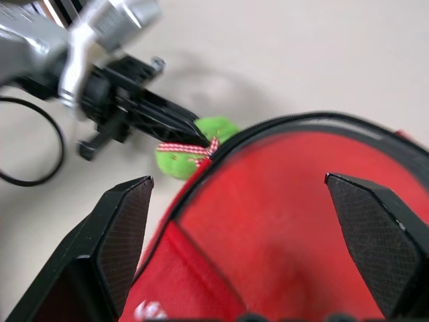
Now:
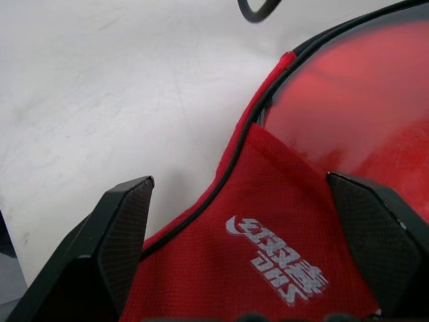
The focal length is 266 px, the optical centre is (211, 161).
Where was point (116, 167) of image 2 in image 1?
hidden
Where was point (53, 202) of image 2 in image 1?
hidden
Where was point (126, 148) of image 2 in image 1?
hidden
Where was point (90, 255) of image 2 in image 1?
on the gripper
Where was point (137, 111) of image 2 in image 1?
hidden
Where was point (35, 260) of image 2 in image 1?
out of view
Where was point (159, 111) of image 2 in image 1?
hidden
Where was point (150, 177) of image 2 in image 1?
on the gripper
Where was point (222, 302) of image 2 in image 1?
out of view
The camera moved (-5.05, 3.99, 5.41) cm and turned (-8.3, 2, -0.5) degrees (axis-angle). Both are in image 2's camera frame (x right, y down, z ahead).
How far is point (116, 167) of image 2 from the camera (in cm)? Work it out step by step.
Match in image 1: hidden, so can't triangulate
Depth by eye ~ 13.7 cm
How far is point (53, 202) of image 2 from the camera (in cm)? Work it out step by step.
Match in image 1: hidden, so can't triangulate
Depth by eye ~ 13.2 cm
